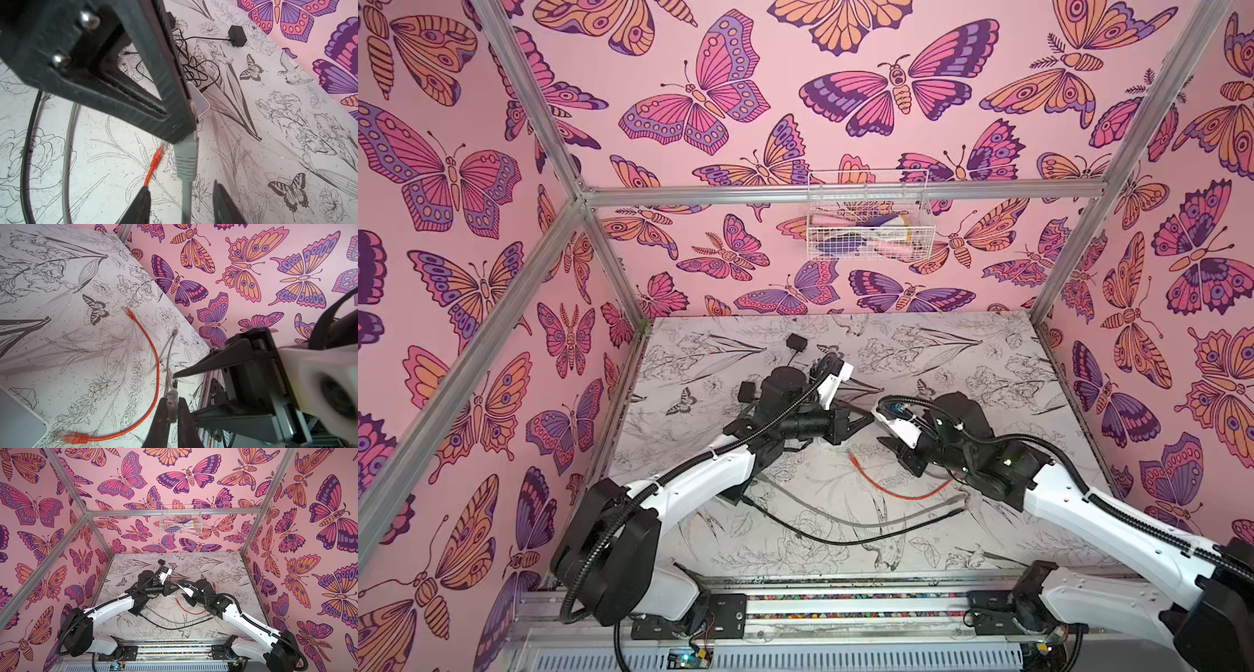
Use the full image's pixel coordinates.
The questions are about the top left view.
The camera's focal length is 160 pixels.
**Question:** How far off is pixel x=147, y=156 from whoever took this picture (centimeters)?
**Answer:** Roughly 29.1 cm from the viewpoint.

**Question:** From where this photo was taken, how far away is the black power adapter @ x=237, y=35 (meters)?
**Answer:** It's 0.428 m away.

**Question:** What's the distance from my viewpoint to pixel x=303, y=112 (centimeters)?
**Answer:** It's 40.0 cm away.

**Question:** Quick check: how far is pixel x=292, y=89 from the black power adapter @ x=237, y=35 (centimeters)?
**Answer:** Estimated: 19.7 cm.

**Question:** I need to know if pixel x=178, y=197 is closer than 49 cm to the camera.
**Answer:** yes

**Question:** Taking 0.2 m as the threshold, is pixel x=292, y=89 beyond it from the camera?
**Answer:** yes

